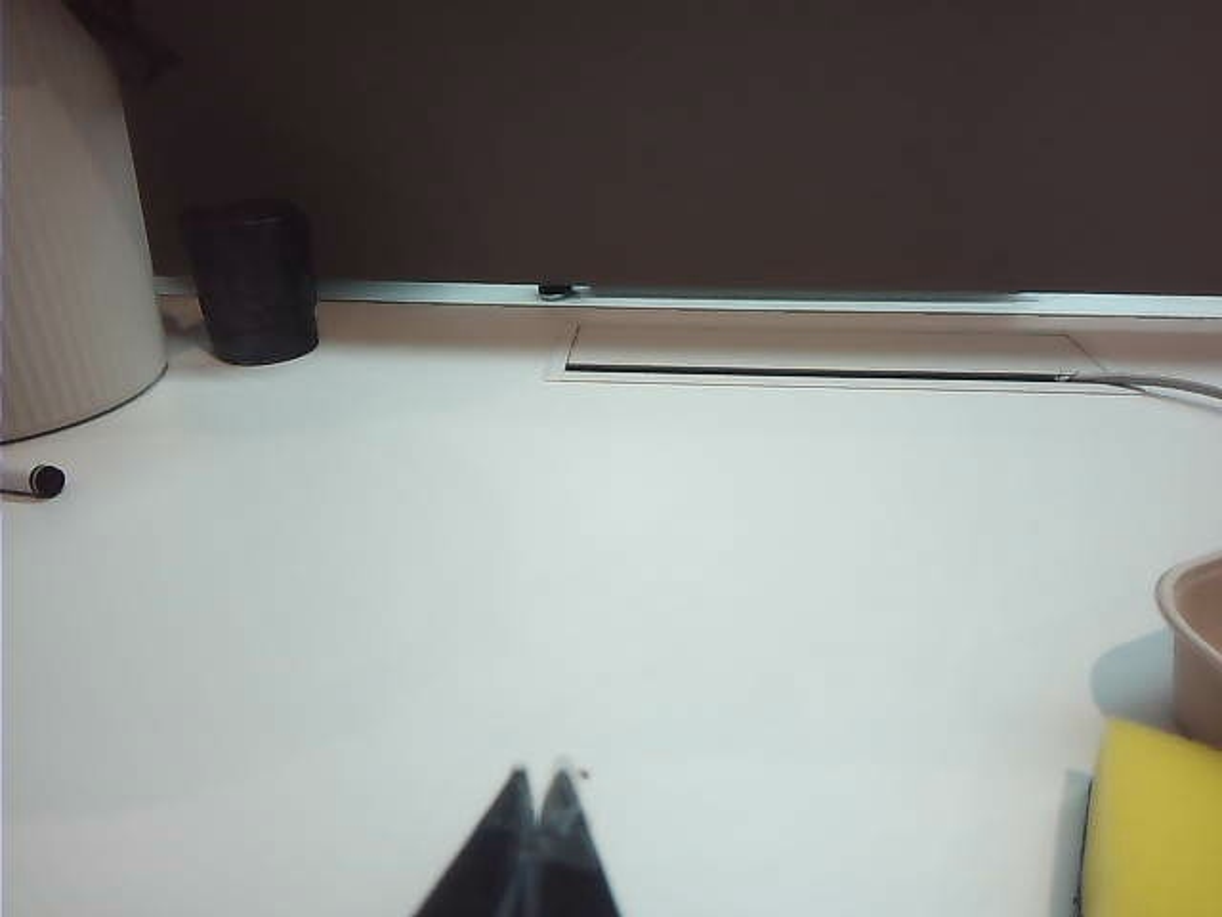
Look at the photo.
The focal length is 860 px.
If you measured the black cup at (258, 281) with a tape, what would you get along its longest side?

About 109 millimeters.

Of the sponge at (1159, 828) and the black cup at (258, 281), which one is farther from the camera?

The black cup.

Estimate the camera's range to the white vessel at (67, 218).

About 466 millimeters.

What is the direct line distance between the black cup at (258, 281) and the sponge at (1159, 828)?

About 555 millimeters.

